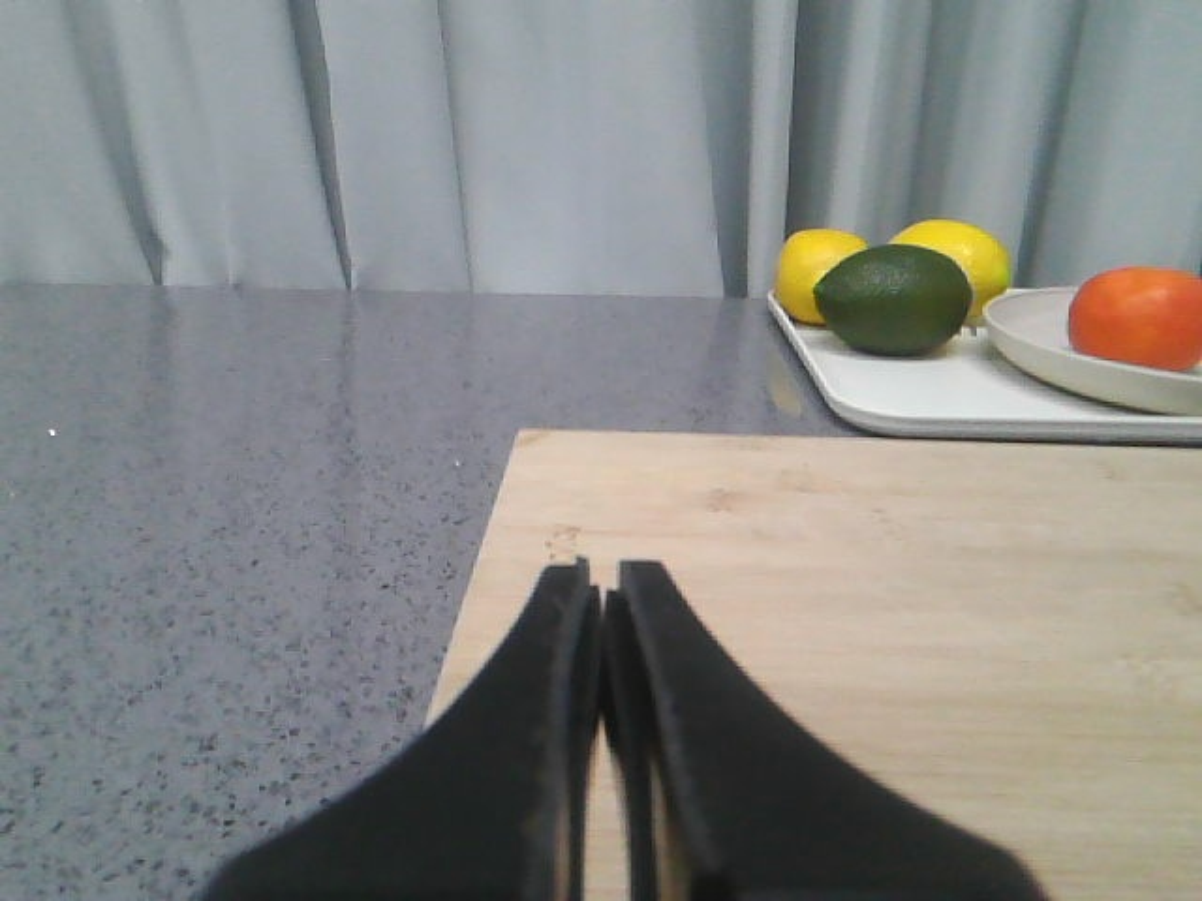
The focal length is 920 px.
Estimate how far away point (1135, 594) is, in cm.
27.9
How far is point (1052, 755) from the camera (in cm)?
21.3
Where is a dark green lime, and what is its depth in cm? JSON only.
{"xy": [894, 299], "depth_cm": 51.6}
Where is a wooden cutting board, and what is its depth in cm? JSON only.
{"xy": [973, 614], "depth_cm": 26.7}
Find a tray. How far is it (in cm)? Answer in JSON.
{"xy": [958, 393], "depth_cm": 48.6}
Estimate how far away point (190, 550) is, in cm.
32.0
